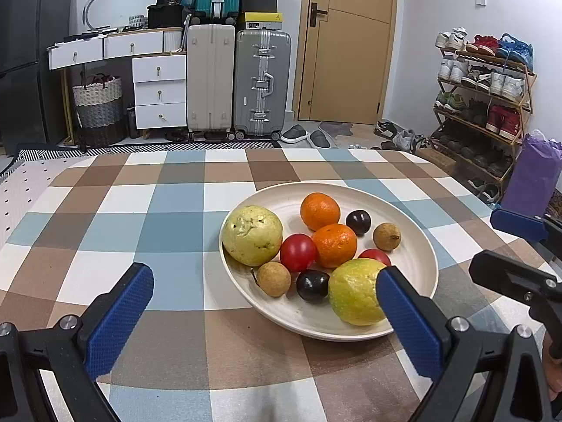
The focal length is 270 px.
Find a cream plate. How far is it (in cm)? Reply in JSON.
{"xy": [414, 256], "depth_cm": 25.8}
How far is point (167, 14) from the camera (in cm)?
156.5
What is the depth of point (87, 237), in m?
0.27
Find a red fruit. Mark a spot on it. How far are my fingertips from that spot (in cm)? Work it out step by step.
Where the fingertips would meet: pixel (263, 258), depth ~ 13.1 cm
Red fruit: pixel (299, 252), depth ~ 23.4 cm
Forward = object depth - fingertip depth = 23.4 - 13.1 = 10.3 cm
Right of the fingertips ~ 3.1 cm
Down from the fingertips ~ 2.2 cm
Total distance = sqrt(forward**2 + right**2 + down**2) = sqrt(10.3**2 + 3.1**2 + 2.2**2) = 11.0 cm
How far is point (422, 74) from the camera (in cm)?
209.8
